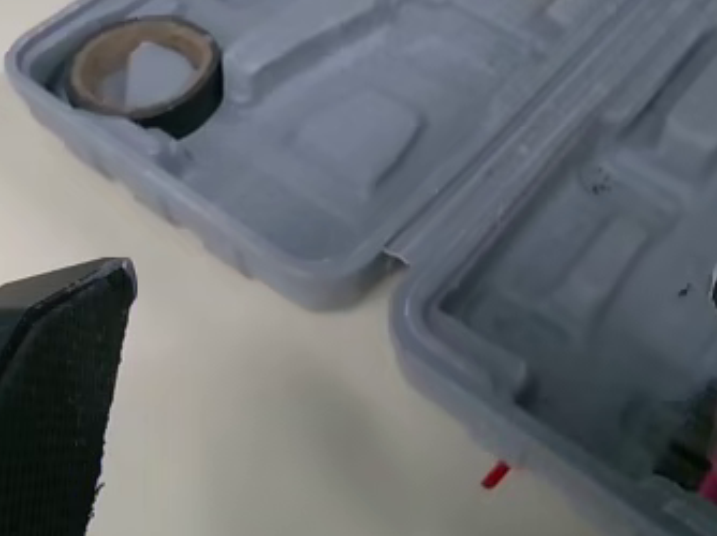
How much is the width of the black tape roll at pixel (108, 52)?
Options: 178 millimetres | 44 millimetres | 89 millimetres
44 millimetres
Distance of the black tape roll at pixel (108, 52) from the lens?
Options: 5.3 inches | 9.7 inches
9.7 inches
